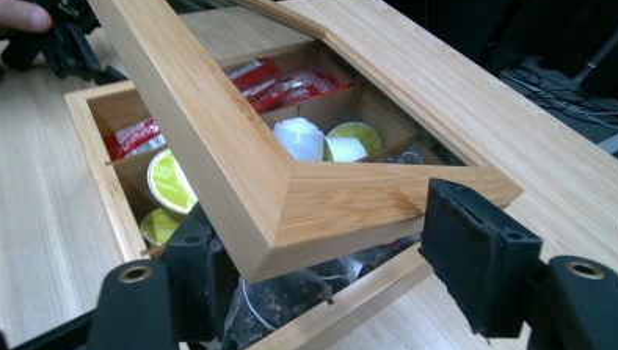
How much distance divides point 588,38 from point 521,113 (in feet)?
6.028

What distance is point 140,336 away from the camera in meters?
0.050

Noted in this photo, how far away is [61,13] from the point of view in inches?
11.50

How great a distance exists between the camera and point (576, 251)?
31.0 centimetres

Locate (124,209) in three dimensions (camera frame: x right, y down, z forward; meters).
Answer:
(-0.102, 0.019, 0.187)

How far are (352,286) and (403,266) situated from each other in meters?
0.034

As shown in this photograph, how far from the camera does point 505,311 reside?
72 mm

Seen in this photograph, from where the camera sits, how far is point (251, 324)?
16.5cm

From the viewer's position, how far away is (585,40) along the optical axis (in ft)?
5.755

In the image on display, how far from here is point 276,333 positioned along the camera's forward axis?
0.158 meters

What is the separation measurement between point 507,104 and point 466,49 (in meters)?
1.289

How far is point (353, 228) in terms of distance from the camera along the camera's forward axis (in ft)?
0.285

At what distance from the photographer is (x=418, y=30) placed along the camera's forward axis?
54.4 cm

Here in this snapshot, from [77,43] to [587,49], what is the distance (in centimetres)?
225.9

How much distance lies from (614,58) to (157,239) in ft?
7.243

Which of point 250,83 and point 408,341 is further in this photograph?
point 250,83

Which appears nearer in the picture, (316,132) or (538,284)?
(538,284)

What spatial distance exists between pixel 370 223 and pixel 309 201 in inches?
0.76

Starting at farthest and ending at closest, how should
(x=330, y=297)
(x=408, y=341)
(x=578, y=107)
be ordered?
(x=578, y=107)
(x=408, y=341)
(x=330, y=297)

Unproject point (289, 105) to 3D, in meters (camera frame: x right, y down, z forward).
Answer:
(-0.015, -0.054, 0.265)

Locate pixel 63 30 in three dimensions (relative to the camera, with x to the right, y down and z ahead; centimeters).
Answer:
(-21.3, -12.5, 29.2)

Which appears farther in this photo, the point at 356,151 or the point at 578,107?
the point at 578,107

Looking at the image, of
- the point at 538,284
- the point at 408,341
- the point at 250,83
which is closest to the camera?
the point at 538,284
